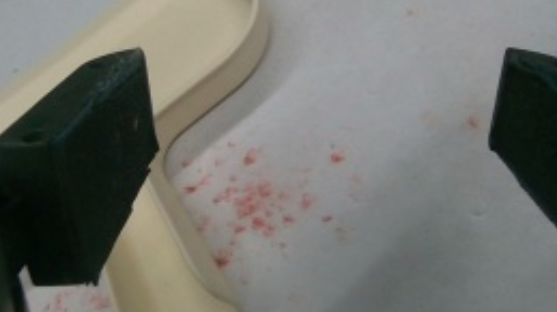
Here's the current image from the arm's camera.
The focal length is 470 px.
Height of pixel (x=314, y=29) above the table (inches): 0.0
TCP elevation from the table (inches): 2.2
